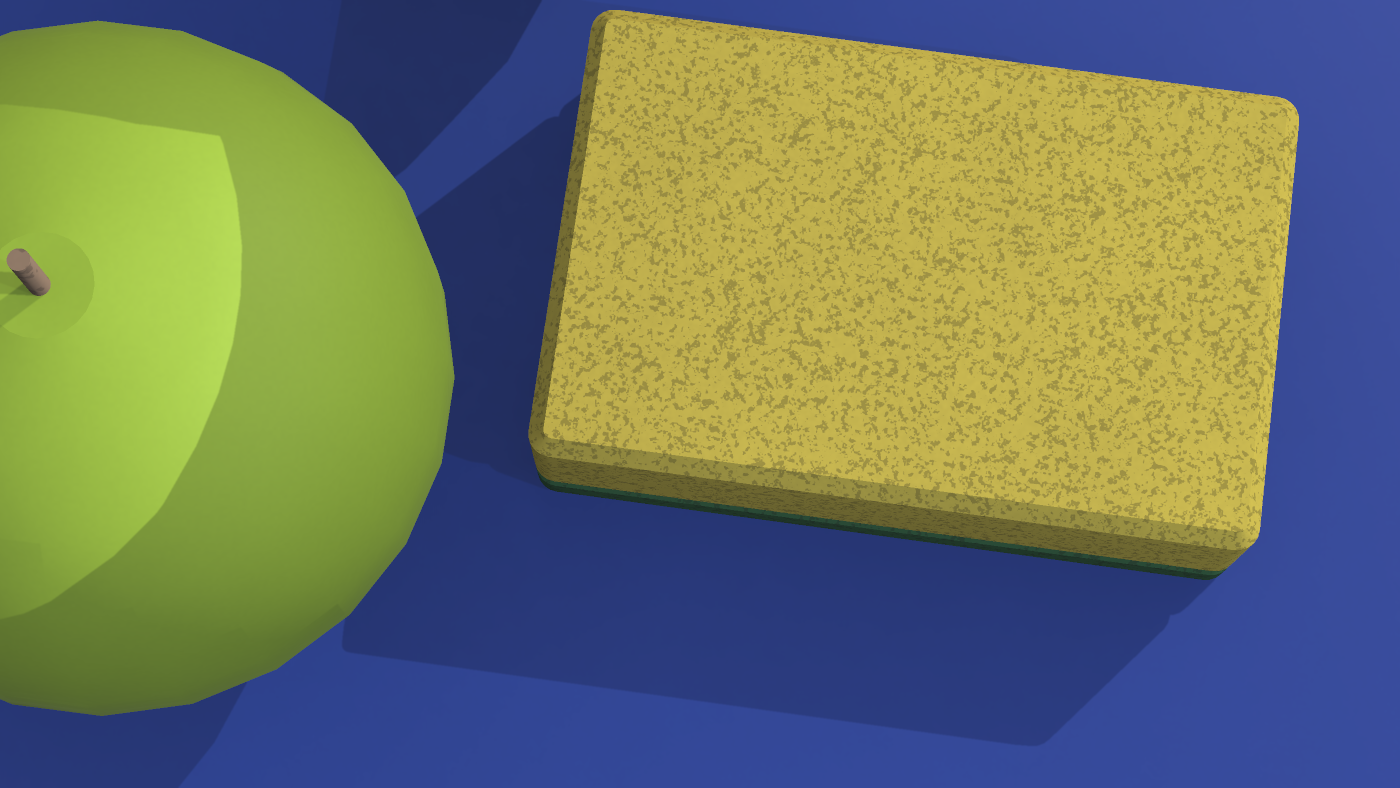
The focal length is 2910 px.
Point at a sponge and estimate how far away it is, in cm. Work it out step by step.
Position in the image: (917, 295)
Edge pixels: (557, 247), (1277, 343)
Size in pixels = √((1277 − 557)² + (343 − 247)²) = 726 px
Actual size ≈ 9.3 cm
Depth = focal length × actual size / size in pixels = 2910 × 9.3 / 726 = 37.3 cm
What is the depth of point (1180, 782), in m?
0.383
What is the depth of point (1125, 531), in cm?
36.6
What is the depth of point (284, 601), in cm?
33.6
